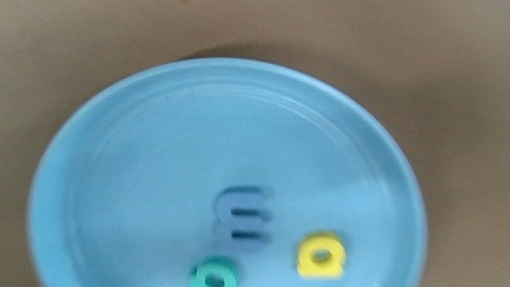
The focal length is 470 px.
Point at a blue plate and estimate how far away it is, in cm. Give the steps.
Location: (136, 172)
Edges: (28, 228), (427, 228)
Apparent span = 427 - 28 = 399 px
Actual span: about 19.8 cm
Depth = focal length * actual span / apparent span = 470 * 19.8 / 399 = 23.3 cm
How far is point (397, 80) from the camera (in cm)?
22.3
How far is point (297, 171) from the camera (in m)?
0.238
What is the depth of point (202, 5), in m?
0.215
